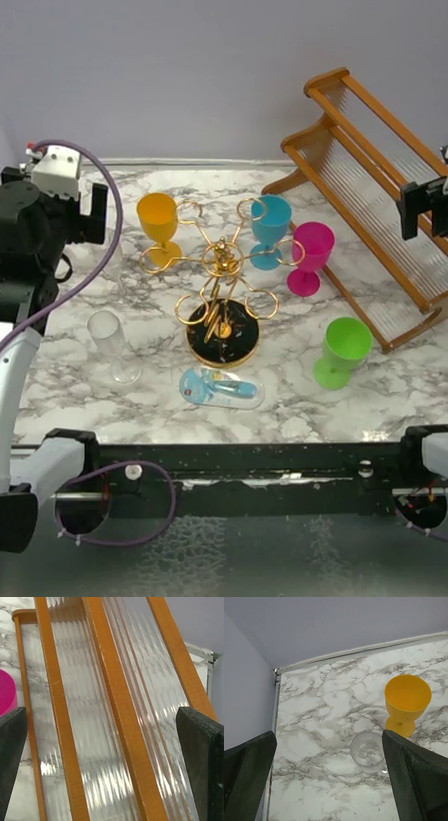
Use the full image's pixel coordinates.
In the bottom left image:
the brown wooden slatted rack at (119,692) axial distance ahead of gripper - 6 centimetres
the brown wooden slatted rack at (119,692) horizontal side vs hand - right
